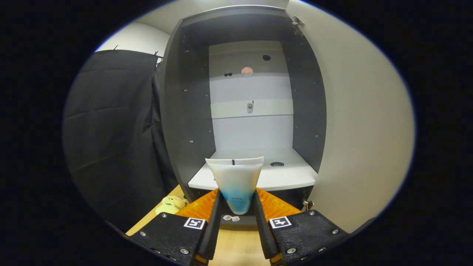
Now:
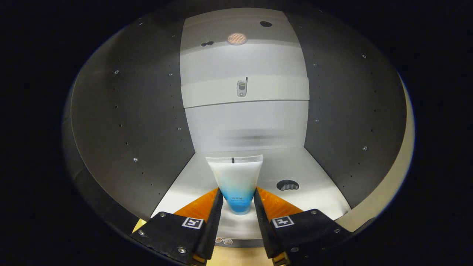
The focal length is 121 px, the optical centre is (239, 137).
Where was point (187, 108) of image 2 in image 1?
[214, 118]
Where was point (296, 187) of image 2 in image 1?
[282, 165]
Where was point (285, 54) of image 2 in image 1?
[278, 83]
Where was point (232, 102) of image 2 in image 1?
[243, 117]
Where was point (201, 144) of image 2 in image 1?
[221, 144]
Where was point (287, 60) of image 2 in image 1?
[279, 88]
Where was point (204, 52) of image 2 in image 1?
[226, 81]
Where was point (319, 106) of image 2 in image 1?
[298, 118]
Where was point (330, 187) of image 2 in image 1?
[306, 166]
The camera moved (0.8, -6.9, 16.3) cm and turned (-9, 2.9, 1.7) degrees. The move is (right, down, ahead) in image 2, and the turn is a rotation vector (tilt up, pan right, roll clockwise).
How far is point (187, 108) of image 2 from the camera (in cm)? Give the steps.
In image 1: (214, 118)
Lens distortion: too large to triangulate
Depth by eye ≈ 29.8 cm
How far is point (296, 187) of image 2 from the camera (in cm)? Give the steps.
In image 1: (282, 165)
Lens distortion: too large to triangulate
Depth by eye ≈ 19.4 cm
